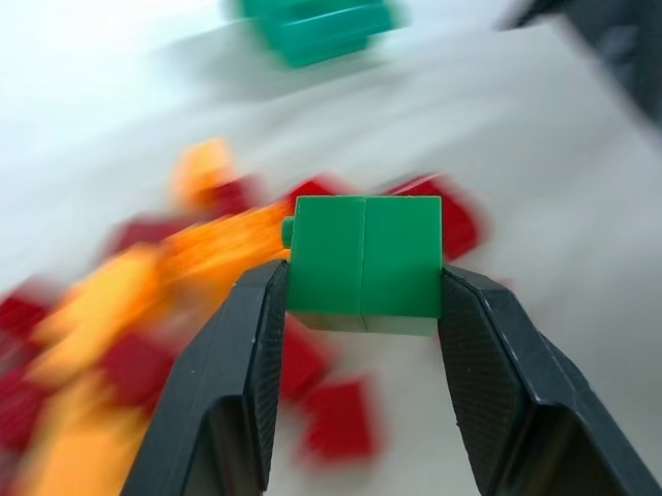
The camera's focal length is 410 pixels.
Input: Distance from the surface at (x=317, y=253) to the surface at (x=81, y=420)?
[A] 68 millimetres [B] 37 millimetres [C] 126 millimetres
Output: [C]
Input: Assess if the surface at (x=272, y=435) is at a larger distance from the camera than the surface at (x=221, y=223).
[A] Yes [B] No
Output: [B]
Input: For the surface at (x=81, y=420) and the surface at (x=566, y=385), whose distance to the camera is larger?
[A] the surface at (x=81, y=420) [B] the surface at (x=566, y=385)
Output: [A]
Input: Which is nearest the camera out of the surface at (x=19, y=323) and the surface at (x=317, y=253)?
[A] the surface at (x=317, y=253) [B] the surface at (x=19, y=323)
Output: [A]
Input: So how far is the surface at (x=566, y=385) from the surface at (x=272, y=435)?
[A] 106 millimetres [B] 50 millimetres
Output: [B]
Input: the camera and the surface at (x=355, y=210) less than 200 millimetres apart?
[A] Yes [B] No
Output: [A]
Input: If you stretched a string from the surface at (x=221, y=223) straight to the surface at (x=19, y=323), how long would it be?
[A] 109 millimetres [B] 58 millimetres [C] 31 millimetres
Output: [A]
